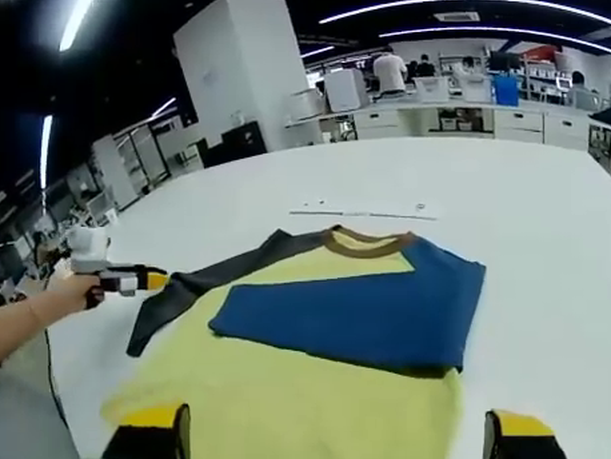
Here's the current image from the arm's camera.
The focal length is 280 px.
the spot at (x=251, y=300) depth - 34.8 centimeters.
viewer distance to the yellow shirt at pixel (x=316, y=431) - 17.8 centimeters.
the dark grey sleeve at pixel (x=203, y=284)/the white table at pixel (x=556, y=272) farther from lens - The dark grey sleeve.
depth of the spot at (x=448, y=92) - 187.8 centimeters.
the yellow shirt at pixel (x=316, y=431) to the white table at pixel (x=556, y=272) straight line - 32.0 centimeters.
